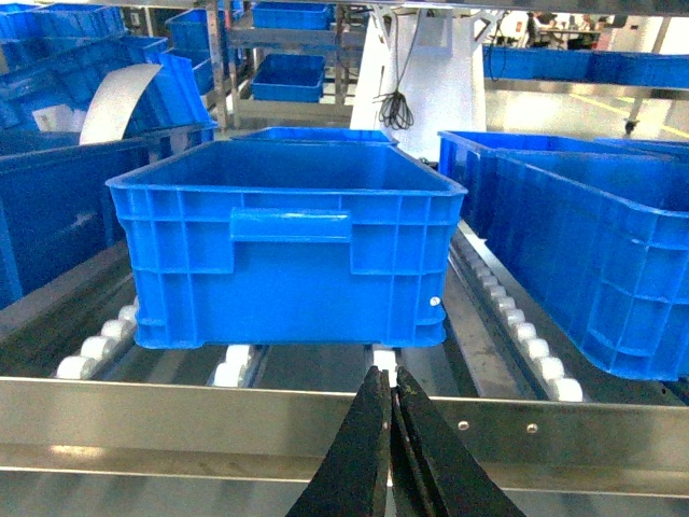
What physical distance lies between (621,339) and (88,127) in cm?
81.3

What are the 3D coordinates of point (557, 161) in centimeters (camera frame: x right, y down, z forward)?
(34.9, -18.7, 73.9)

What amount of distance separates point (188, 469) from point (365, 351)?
0.200m

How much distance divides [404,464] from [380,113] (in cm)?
158.5

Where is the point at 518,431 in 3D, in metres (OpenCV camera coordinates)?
(0.137, 0.134, 0.357)

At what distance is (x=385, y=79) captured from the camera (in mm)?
1537

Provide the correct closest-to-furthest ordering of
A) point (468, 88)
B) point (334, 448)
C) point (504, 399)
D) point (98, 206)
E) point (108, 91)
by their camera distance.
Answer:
point (334, 448), point (504, 399), point (98, 206), point (108, 91), point (468, 88)

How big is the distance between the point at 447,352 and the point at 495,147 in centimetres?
88.7

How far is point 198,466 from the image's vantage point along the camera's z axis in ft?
1.241

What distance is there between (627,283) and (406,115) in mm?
1295

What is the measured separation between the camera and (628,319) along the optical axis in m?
0.392

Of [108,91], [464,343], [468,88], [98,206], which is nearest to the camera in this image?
[464,343]

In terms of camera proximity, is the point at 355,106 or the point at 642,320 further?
the point at 355,106

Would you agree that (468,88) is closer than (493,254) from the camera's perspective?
No

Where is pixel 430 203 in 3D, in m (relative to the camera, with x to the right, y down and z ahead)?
(0.068, -0.059, 0.382)

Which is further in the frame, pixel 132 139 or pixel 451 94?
pixel 451 94

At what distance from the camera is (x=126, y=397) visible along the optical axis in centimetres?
34.8

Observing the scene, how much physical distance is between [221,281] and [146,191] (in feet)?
0.333

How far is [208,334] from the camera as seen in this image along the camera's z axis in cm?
43.0

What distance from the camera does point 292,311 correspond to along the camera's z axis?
0.425 m

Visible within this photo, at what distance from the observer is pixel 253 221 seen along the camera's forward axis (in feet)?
1.208

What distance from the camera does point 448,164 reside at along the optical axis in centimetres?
107.6

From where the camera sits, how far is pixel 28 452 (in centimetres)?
37.8
